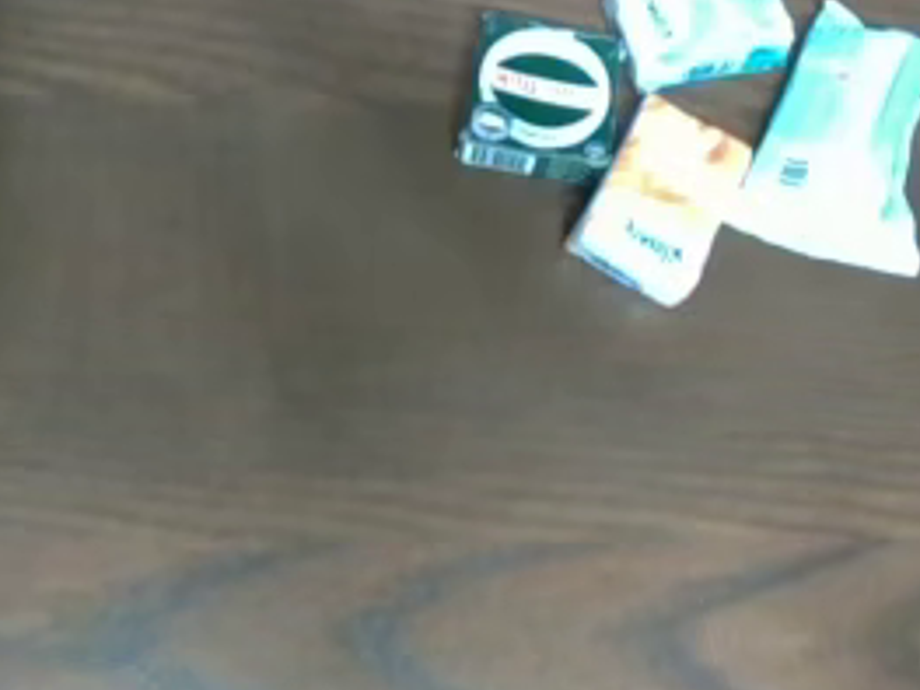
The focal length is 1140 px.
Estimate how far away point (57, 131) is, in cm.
46.8
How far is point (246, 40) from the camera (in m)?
0.493
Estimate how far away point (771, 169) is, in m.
0.482
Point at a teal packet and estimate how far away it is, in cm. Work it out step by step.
Location: (536, 134)
Endpoints: (531, 178), (559, 30)
Size in the image = √((559 - 531)² + (178 - 30)²) = 151 px
Actual size ≈ 6.5 cm
Distance from the camera = focal length × actual size / size in the image = 1140 × 6.5 / 151 = 49.1 cm
